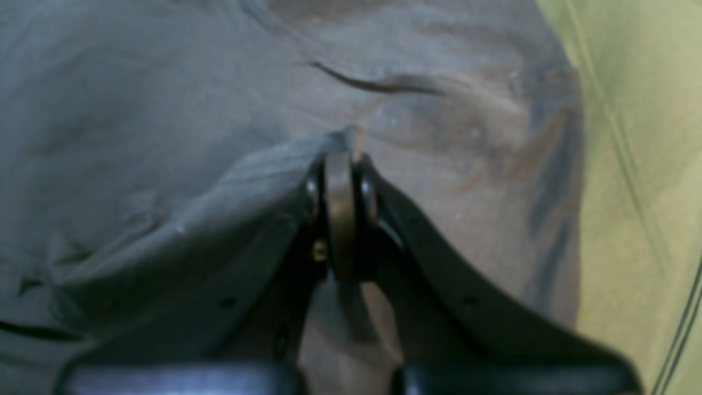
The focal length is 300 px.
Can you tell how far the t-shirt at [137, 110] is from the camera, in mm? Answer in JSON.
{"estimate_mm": 174}
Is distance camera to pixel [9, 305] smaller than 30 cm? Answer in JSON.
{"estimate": true}
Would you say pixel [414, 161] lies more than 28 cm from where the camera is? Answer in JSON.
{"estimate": false}
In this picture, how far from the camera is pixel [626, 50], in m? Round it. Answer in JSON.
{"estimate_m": 0.16}
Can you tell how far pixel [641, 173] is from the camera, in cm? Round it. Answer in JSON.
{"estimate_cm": 15}
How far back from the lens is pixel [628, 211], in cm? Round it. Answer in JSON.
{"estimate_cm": 15}
